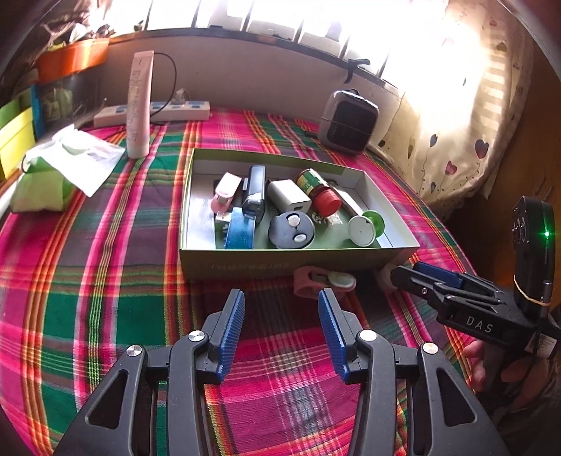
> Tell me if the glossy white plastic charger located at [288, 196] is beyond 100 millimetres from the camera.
Yes.
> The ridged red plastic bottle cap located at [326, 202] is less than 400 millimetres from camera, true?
Yes.
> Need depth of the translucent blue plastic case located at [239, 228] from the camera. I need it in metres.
Around 0.177 metres.
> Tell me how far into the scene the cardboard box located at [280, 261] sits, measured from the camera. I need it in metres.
Around 0.157 metres.
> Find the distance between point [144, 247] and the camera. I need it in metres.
Around 0.156 metres.
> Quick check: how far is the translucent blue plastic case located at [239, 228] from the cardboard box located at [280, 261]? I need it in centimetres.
Around 4.7 centimetres.
